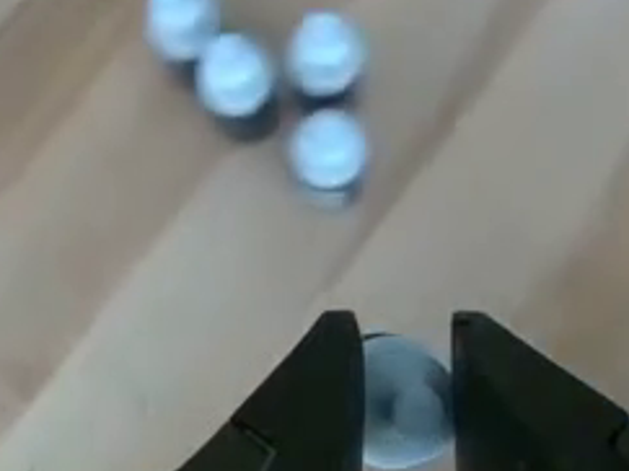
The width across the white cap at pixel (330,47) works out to 19 millimetres.
